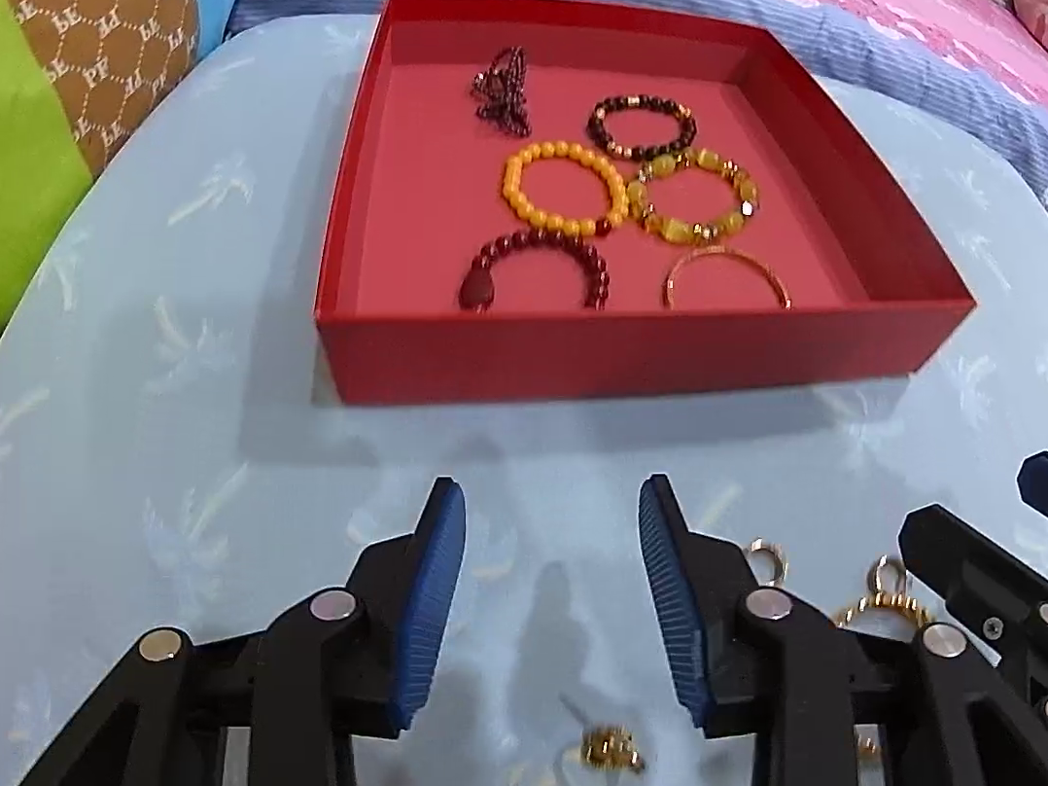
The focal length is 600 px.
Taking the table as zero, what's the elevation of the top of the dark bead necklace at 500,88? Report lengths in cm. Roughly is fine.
Measured up from the table, the highest point of the dark bead necklace at 500,88 is at 2cm.
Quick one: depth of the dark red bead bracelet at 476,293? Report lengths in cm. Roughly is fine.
In camera coordinates, the dark red bead bracelet at 476,293 has a depth of 22cm.
